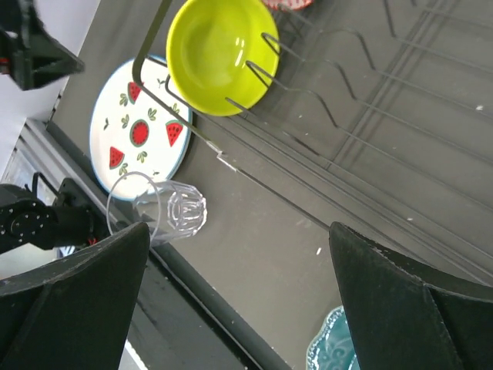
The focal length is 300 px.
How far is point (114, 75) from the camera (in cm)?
45.3
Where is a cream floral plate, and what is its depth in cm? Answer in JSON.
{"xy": [134, 135], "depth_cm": 44.4}
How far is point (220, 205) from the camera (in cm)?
36.9
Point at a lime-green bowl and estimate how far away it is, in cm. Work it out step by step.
Position in the image: (214, 35)
Edges: (166, 58), (278, 58)
Apparent span = 278 − 166 = 112 px
Real span ≈ 10.9 cm
Distance = focal length × real span ÷ apparent span = 300 × 10.9 ÷ 112 = 29.2 cm
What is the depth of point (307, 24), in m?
0.33
